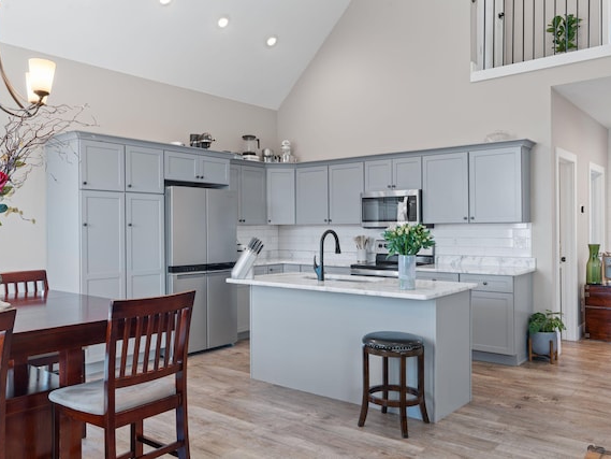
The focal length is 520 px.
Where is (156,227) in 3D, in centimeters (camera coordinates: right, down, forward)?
(-152, -2, 528)

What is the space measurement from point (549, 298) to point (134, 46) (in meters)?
5.04

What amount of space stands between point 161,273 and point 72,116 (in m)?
1.79

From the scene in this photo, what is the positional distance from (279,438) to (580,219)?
502cm

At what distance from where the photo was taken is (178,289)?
536 centimetres

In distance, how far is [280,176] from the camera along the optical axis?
7023mm

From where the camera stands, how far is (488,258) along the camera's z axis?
5.74 m

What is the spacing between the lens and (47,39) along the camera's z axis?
487 cm

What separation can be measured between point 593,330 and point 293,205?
389cm

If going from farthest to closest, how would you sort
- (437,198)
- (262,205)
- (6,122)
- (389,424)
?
(262,205) > (437,198) > (6,122) > (389,424)

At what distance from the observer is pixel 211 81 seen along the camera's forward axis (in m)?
6.52

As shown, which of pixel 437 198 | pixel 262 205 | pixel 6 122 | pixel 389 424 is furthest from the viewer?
pixel 262 205

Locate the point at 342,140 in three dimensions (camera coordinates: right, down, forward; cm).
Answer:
(49, -120, 704)

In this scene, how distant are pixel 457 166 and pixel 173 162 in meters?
3.02

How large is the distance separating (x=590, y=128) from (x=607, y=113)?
0.28 m

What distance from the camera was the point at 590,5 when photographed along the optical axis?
5858 millimetres

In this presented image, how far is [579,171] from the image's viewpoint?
638 centimetres

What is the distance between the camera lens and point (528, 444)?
3.16m

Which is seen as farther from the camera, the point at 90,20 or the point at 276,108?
the point at 276,108

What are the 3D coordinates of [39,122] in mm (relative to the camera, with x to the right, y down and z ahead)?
(-2495, -1006, 4849)

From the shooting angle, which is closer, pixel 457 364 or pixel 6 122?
pixel 457 364

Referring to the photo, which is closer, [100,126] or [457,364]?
[457,364]

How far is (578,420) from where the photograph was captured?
3552 mm
